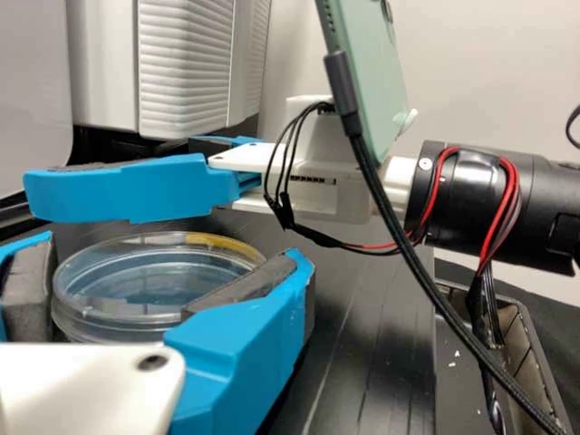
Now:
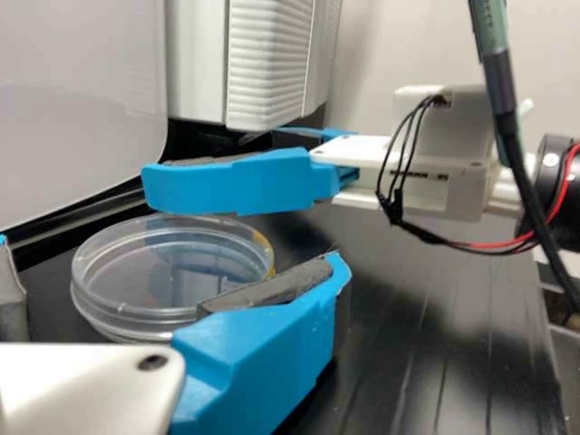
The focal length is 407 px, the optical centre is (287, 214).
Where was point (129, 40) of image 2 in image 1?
[23, 42]
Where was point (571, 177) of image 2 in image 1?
[442, 179]
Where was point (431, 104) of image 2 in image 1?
[315, 111]
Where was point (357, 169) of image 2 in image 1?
[259, 175]
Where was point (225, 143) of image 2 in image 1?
[142, 152]
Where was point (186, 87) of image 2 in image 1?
[95, 93]
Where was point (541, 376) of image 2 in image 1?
[419, 370]
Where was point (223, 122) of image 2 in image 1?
[136, 130]
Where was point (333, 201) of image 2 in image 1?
[233, 207]
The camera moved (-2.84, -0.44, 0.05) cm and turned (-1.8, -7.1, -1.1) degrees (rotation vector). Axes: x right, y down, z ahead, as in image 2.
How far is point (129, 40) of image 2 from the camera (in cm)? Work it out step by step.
In image 1: (23, 42)
Lens distortion: small
With the camera's turn undone = (23, 42) rotated by (1.8, 7.1, 1.1) degrees = (90, 35)
Shift in x = 90 − 129 = -39 px
Pixels from centre = 90 − 287 = -197 px
Depth = (focal length × move right − pixels from centre × move ahead) ÷ shift = (407 × (-2.84) − (-197) × 0.05) ÷ (-39) = (-1155.88 − (-9.85)) ÷ (-39) = -1146.03 ÷ (-39) = 29.4 cm
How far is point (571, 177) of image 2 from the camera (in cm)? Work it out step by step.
In image 1: (442, 179)
Lens distortion: small
With the camera's turn undone = (442, 179) rotated by (1.8, 7.1, 1.1) degrees = (504, 167)
Shift in x = 504 − 571 = -67 px
Pixels from centre = 504 − 287 = 217 px
Depth = (focal length × move right − pixels from centre × move ahead) ÷ shift = (407 × (-2.84) − 217 × 0.05) ÷ (-67) = (-1155.88 − 10.85) ÷ (-67) = -1166.73 ÷ (-67) = 17.4 cm
